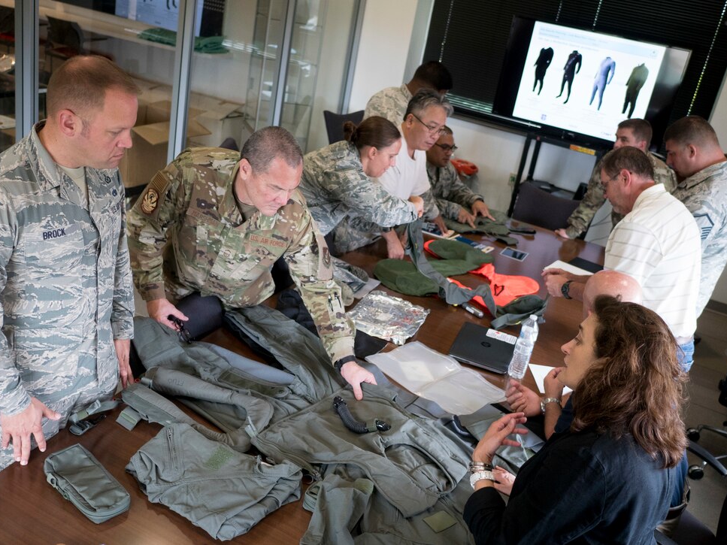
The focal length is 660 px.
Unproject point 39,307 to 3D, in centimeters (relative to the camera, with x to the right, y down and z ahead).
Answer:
(-79, 9, 160)

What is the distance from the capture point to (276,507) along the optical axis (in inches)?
60.3

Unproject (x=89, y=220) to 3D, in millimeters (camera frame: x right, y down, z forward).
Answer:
(-691, -131, 1648)

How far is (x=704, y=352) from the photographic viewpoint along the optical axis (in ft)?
16.3

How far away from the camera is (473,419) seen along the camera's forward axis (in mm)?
2017

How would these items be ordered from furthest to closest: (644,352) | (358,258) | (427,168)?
(427,168), (358,258), (644,352)

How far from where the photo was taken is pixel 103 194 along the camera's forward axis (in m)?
1.69

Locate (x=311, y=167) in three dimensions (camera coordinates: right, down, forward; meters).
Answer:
(-0.24, -0.48, 3.02)

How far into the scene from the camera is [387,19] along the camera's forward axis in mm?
6395

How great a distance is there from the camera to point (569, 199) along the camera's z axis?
14.9 feet

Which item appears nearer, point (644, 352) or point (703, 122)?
point (644, 352)

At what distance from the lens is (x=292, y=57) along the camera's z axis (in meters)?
5.89

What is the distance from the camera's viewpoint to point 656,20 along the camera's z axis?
18.6ft

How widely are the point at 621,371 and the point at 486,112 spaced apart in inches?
211

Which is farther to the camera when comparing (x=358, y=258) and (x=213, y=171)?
(x=358, y=258)

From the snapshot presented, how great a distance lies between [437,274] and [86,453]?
1.76 metres

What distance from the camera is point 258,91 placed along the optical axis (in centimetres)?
561

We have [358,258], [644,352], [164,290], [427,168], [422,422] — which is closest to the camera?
[644,352]

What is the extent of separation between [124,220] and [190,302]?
481 millimetres

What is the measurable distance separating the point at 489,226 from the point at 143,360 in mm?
2559

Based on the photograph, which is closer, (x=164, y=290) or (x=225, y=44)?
(x=164, y=290)

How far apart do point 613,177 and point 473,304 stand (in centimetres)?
81

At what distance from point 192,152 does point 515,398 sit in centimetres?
141
